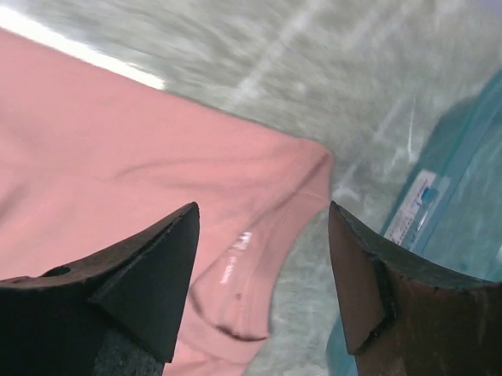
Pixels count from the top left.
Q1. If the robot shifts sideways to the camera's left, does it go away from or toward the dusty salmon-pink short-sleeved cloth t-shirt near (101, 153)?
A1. toward

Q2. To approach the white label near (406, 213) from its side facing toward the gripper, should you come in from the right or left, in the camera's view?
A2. left

